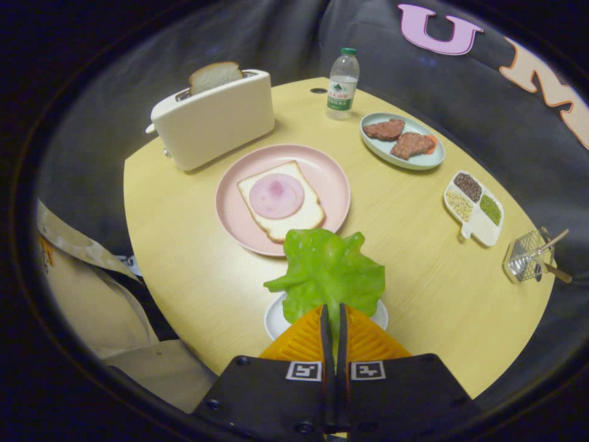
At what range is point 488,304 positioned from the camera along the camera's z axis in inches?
7.91

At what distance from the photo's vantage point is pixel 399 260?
10.39 inches

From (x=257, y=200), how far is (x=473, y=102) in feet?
2.12

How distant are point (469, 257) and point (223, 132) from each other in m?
0.52

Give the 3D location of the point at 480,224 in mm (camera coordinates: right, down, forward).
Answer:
(348, 3, 262)

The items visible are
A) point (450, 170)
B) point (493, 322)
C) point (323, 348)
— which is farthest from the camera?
point (450, 170)

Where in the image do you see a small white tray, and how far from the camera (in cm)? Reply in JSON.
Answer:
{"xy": [275, 320], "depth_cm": 22.9}

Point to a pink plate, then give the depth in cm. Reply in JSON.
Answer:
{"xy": [332, 175], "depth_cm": 31.5}

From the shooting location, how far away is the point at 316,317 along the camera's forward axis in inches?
4.63

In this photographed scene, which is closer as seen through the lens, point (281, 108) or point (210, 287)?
point (210, 287)

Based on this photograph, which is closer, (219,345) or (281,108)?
(219,345)

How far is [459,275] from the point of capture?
9.45 inches

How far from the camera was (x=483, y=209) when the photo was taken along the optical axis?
276 mm

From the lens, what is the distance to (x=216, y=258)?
0.908ft

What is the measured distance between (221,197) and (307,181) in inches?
5.49

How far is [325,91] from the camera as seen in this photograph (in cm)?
52.3

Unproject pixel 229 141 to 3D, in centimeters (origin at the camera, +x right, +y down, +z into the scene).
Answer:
(-13.2, -17.2, 34.7)

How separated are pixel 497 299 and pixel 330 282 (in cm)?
37.1

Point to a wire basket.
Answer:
(529, 255)

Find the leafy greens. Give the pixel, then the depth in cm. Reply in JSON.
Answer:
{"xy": [329, 273], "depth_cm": 14.9}

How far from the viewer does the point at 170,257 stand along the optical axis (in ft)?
0.92

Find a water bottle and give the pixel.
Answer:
(343,85)

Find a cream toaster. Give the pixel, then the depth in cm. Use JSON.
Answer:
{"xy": [215, 123], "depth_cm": 28.8}
